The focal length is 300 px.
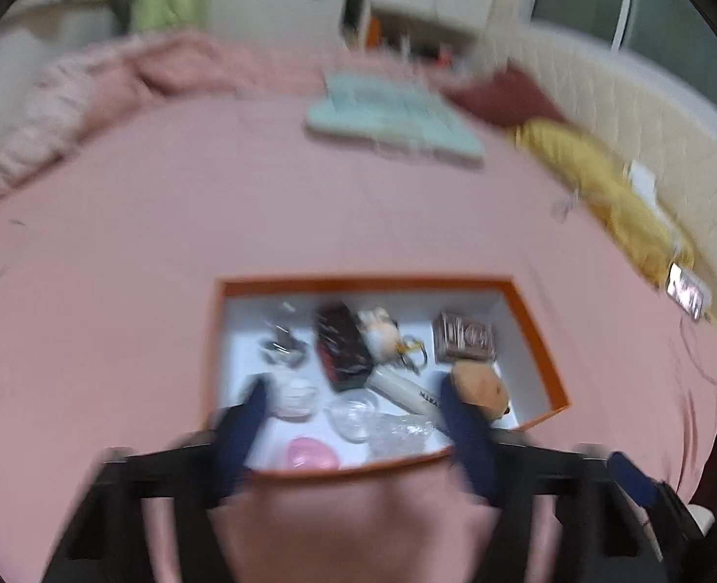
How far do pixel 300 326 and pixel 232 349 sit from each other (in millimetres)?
60

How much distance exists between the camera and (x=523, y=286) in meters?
0.338

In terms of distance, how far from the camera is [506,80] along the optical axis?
752 millimetres

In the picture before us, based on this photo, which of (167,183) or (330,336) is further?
(167,183)

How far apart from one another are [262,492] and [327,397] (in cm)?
8.8

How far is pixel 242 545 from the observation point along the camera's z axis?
133 millimetres

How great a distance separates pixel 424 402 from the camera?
0.218 metres

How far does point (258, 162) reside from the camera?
433 millimetres

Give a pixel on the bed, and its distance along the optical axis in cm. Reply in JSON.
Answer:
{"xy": [158, 223], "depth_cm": 31.3}

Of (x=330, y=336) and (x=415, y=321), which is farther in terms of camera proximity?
(x=415, y=321)

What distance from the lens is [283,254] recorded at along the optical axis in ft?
1.008

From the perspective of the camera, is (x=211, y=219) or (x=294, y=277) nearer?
(x=294, y=277)

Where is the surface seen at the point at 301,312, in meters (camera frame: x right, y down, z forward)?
(-0.044, 0.016, 0.232)

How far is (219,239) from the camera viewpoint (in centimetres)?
30.8

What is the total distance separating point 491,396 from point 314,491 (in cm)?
15.0

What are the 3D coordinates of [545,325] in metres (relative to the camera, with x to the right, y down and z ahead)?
(0.218, 0.038, 0.302)

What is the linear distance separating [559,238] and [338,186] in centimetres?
39.1

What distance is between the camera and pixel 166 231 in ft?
1.004

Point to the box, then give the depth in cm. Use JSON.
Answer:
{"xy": [538, 354], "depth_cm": 21.4}
